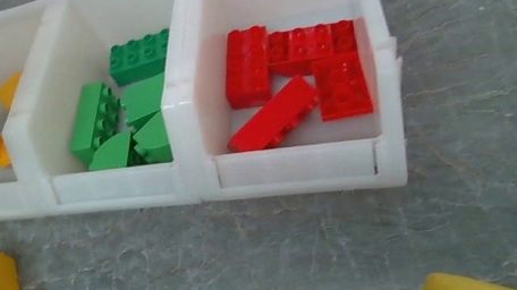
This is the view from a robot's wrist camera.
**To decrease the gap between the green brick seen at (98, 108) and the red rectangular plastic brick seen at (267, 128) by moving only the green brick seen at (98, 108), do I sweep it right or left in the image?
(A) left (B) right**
(B)

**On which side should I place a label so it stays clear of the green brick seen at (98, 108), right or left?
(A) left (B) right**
(B)

